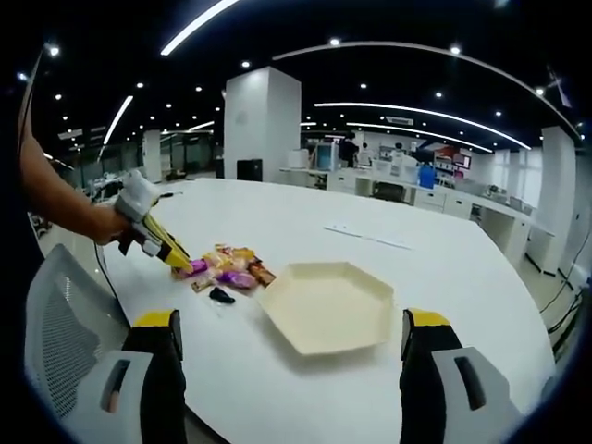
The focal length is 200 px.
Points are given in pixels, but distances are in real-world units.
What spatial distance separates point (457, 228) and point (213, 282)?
0.965 meters

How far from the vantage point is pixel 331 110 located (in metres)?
5.335

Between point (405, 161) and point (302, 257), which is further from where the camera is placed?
point (405, 161)

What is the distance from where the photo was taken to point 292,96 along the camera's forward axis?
118.26 inches

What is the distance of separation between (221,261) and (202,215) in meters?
0.420

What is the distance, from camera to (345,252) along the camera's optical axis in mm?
475

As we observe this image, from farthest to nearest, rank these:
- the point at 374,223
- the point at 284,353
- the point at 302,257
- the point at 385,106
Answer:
1. the point at 385,106
2. the point at 374,223
3. the point at 302,257
4. the point at 284,353

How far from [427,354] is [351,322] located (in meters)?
0.228

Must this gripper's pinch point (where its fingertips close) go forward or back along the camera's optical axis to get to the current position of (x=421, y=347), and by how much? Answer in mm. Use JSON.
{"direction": "back", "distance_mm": 69}

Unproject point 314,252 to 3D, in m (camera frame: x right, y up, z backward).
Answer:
(0.056, -0.064, -0.479)

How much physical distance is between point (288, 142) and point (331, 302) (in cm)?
332.2

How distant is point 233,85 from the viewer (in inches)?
109.66

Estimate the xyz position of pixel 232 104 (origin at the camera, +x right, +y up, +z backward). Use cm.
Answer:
(-106.9, 217.4, -289.9)

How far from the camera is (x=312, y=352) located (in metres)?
0.188

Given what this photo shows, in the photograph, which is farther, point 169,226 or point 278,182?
point 278,182

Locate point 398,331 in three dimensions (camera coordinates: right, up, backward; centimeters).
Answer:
(16.1, -16.1, -23.5)

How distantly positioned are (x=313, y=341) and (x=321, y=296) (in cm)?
10.1

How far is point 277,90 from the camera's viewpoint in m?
2.660

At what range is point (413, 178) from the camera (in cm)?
208.5

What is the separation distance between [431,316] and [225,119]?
3823 mm

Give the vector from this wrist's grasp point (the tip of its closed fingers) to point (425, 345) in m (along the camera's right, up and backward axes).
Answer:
(0.047, 0.003, 0.068)

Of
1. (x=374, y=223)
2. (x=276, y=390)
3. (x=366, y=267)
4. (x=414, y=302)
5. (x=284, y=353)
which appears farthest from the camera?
(x=374, y=223)

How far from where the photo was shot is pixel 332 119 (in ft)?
18.712

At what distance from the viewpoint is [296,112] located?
3.204m

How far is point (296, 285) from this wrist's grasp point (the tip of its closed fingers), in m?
0.222

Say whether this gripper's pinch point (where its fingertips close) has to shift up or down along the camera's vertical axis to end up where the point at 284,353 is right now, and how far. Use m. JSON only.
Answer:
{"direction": "down", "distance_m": 0.109}
